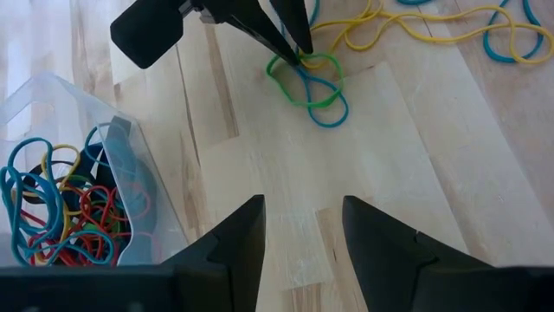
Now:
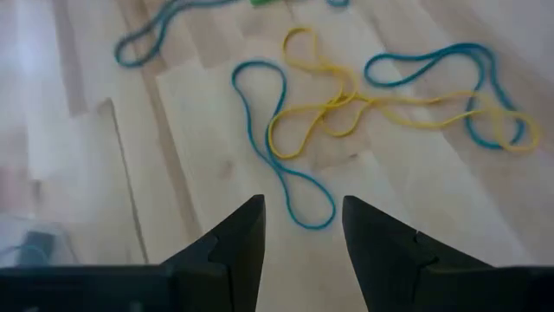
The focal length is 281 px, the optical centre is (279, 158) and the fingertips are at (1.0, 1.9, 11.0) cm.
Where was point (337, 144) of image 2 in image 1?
[357, 56]
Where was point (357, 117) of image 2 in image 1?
[378, 32]
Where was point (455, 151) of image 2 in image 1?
[467, 64]
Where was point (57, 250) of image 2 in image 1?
[133, 132]
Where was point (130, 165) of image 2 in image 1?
[184, 71]
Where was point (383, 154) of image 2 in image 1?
[398, 66]
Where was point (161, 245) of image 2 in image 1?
[209, 136]
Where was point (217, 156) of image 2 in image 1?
[253, 66]
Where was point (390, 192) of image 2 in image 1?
[399, 101]
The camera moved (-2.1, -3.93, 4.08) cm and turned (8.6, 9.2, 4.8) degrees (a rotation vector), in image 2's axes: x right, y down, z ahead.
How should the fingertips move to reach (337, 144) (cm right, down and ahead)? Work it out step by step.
Match in image 1: (357, 56)
Lens distortion: small
With the camera's turn undone = (357, 56) rotated by (-8.6, -9.2, -4.8) degrees = (301, 100)
Shift in y = 100 - 144 = -44 px
Pixels from centre = 100 - 158 = -58 px
Depth = (focal length * move down - pixels from centre * move ahead) / shift = (281 * (-3.93) - (-58) * 4.08) / (-44) = (-1104.33 - (-236.64)) / (-44) = -867.69 / (-44) = 19.7 cm
Right of the camera = (x - centre x) * depth / focal length = (337 - 279) * 19.7 / 281 = 4.1 cm
Down from the camera = (y - centre y) * depth / focal length = (144 - 158) * 19.7 / 281 = -1.0 cm
From the fingertips = (right, down, depth) - fingertips = (4.1, -1.0, 19.7) - (1.0, 1.9, 11.0) = (3.1, -2.9, 8.7) cm
Would the fingertips close on that exact spot? no
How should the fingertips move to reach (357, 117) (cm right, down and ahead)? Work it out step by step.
Match in image 1: (378, 32)
Lens distortion: small
With the camera's turn undone = (378, 32) rotated by (-8.6, -9.2, -4.8) degrees = (318, 78)
Shift in x = 318 - 357 = -39 px
Pixels from centre = 318 - 279 = 39 px
Depth = (focal length * move right - pixels from centre * move ahead) / shift = (281 * (-2.1) - 39 * 4.08) / (-39) = (-590.1 - 159.12) / (-39) = -749.22 / (-39) = 19.2 cm
Right of the camera = (x - centre x) * depth / focal length = (357 - 279) * 19.2 / 281 = 5.3 cm
Down from the camera = (y - centre y) * depth / focal length = (117 - 158) * 19.2 / 281 = -2.8 cm
From the fingertips = (right, down, depth) - fingertips = (5.3, -2.8, 19.2) - (1.0, 1.9, 11.0) = (4.3, -4.7, 8.2) cm
Would the fingertips close on that exact spot? no
